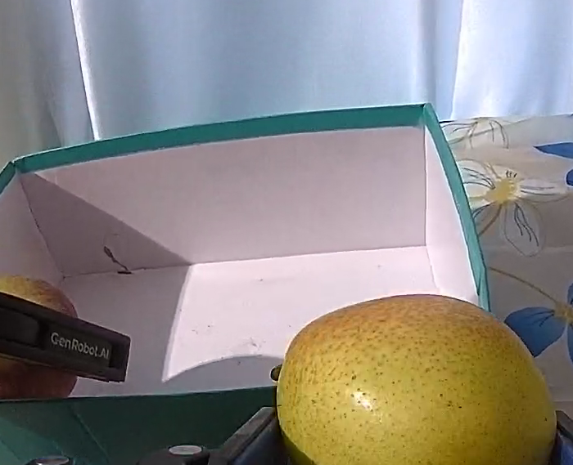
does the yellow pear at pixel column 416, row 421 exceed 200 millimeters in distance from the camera no
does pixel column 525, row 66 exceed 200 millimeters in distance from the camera yes
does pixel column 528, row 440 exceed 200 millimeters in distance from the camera no
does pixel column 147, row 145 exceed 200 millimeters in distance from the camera yes
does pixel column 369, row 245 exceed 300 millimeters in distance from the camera yes
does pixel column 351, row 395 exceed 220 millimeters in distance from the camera no
